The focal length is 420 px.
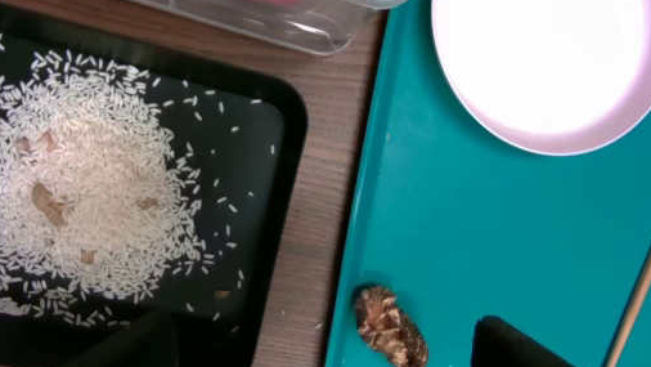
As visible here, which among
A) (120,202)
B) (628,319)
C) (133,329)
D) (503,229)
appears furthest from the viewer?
(628,319)

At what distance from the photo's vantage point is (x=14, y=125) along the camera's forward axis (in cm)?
24.8

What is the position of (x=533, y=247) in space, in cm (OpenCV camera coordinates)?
(15.4, 4.8, 30.8)

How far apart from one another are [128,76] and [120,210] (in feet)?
0.27

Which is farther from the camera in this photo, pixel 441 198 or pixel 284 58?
pixel 441 198

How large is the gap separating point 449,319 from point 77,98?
0.29 meters

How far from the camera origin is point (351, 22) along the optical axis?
0.25 meters

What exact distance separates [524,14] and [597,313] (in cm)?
23.3

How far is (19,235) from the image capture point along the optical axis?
0.25m

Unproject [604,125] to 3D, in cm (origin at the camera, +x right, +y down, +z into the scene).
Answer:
(20.2, -4.2, 30.0)

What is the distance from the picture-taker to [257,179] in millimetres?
273

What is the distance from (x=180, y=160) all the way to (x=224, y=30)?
0.09 m

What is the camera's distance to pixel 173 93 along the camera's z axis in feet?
0.86

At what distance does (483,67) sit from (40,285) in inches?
12.62

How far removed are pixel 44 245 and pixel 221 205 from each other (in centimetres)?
10.9

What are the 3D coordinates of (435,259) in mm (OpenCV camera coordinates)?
(78, 54, 297)

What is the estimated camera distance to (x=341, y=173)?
0.933 feet

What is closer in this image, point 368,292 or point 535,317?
point 368,292

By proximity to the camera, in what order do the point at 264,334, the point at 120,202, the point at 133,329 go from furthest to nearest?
the point at 264,334
the point at 120,202
the point at 133,329

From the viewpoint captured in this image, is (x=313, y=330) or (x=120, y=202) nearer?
(x=120, y=202)

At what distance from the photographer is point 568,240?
31.3 centimetres

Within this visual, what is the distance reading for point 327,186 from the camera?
0.930 feet

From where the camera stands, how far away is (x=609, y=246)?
31.9 centimetres
